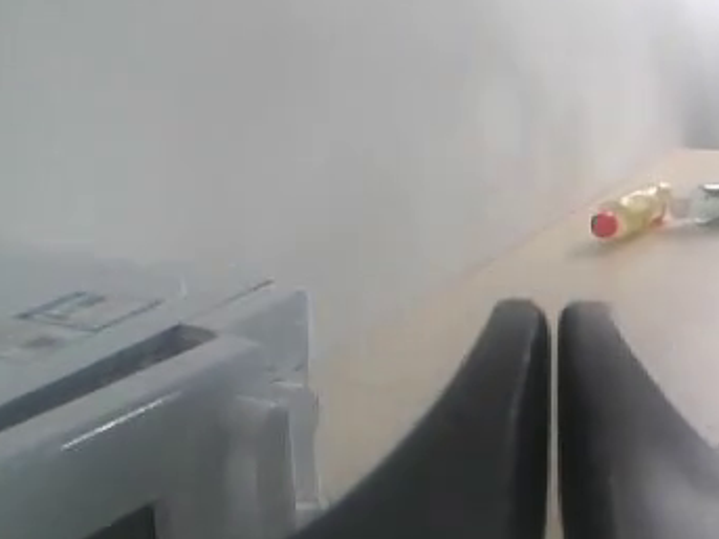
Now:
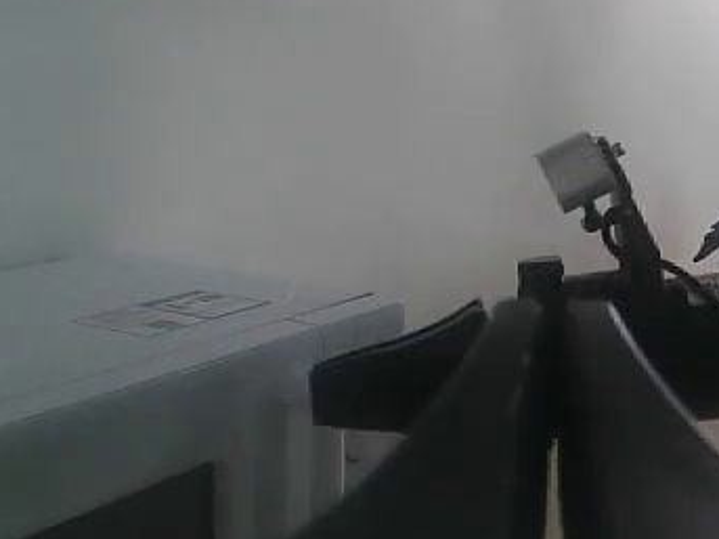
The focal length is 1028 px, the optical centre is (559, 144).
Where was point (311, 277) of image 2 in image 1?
[207, 242]
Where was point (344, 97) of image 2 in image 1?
[226, 49]
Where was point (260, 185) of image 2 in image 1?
[142, 153]
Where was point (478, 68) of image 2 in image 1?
[369, 3]
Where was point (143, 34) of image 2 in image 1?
out of view
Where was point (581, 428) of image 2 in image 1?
on the gripper
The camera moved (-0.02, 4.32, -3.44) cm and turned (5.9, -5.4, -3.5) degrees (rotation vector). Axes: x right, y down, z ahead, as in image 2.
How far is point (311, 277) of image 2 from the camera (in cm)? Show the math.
Match in image 1: (207, 242)
Lens distortion: small
Without the rotation = (207, 242) rotated by (-5.9, 5.4, 3.5) degrees = (300, 327)
Shift in y = 327 − 277 = 50 px
Pixels from centre = 327 − 144 = 183 px
Depth = (focal length × move down − pixels from centre × move ahead) ÷ shift = (1028 × 4.32 − 183 × (-3.44)) ÷ 50 = (4440.96 − (-629.52)) ÷ 50 = 5070.48 ÷ 50 = 101.4 cm
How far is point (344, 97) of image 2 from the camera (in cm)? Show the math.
Match in image 1: (226, 49)
Lens distortion: small
Without the rotation = (226, 49) rotated by (-5.9, 5.4, 3.5) degrees = (335, 140)
Shift in y = 140 − 97 = 43 px
Pixels from centre = 140 − 144 = -4 px
Depth = (focal length × move down − pixels from centre × move ahead) ÷ shift = (1028 × 4.32 − (-4) × (-3.44)) ÷ 43 = (4440.96 − 13.76) ÷ 43 = 4427.2 ÷ 43 = 103.0 cm
